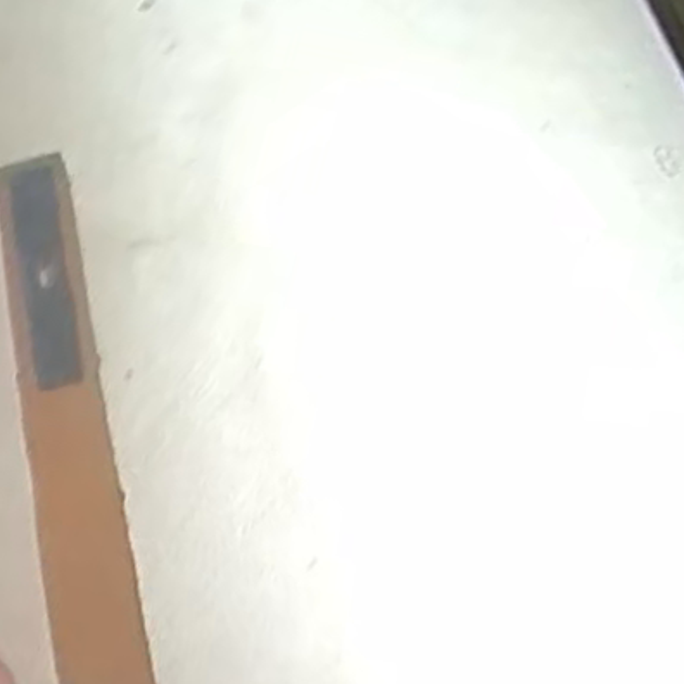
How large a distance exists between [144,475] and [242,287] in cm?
4.7

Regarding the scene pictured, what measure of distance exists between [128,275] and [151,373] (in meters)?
0.024

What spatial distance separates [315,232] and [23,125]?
0.244 feet

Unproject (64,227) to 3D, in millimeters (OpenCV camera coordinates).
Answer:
(-62, -26, 256)

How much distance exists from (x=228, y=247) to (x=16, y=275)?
47 millimetres

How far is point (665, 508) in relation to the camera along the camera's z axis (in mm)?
233

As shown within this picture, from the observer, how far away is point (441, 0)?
28.6 centimetres

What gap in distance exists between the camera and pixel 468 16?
11.16 inches

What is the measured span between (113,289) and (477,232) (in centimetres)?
8.2

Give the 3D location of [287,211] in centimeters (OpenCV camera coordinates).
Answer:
(-1.2, -3.0, 26.1)

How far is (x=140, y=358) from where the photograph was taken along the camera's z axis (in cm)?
24.4

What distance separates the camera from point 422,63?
279 mm

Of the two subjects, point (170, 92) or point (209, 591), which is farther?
point (170, 92)

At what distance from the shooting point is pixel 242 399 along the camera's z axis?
24.1 centimetres

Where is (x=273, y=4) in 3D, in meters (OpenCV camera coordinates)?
(-0.017, -0.085, 0.285)

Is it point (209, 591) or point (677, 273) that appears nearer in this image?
point (209, 591)

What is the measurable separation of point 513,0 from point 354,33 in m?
0.040

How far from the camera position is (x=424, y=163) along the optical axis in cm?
26.7

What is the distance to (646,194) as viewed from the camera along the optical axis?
262 millimetres

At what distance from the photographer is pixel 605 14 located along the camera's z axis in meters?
0.277
